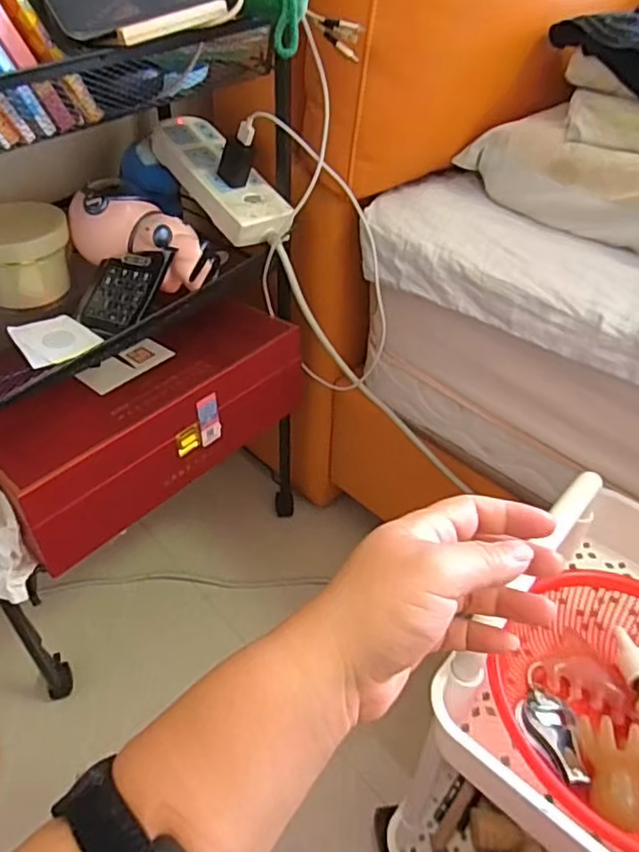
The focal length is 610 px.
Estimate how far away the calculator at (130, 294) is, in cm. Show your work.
Edges: (147, 251), (105, 339)
Actual size ≈ 9.7 cm
Apparent size = √((147 − 105)² + (339 − 251)²) = 98 px
Depth = focal length × actual size / apparent size = 610 × 9.7 / 98 = 60.4 cm
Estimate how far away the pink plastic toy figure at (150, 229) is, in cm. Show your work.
Edges: (70, 200), (207, 282)
Actual size ≈ 16.7 cm
Apparent size = √((207 − 70)² + (282 − 200)²) = 160 px
Depth = focal length × actual size / apparent size = 610 × 16.7 / 160 = 63.7 cm
